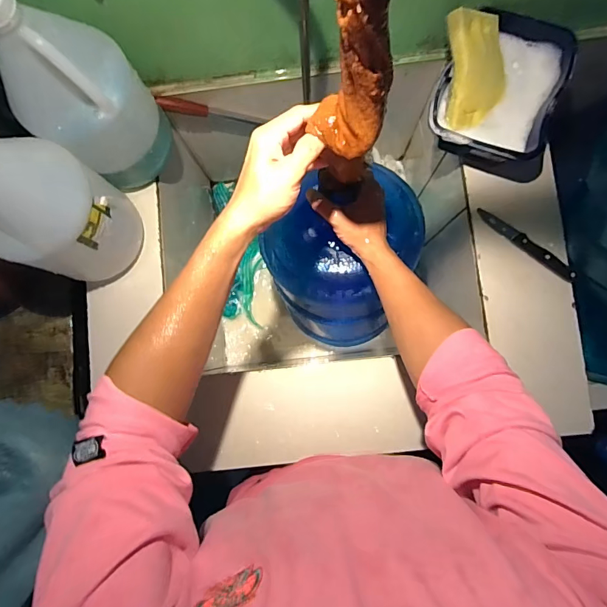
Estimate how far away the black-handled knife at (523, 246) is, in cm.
61.0
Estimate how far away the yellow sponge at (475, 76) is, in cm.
56.7
